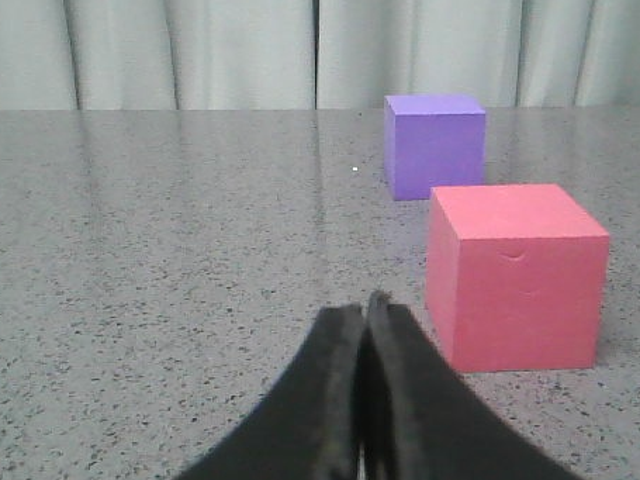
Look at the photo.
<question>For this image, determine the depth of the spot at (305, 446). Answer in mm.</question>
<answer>76 millimetres</answer>
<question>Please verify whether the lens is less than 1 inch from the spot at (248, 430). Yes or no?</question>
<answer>no</answer>
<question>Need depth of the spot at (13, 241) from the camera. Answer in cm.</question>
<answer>41.9 centimetres</answer>
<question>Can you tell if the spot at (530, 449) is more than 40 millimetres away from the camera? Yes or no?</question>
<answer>yes</answer>
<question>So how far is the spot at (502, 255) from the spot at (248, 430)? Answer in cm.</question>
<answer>20.1 centimetres</answer>
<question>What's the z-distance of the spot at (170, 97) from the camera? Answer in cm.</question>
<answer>72.0 centimetres</answer>
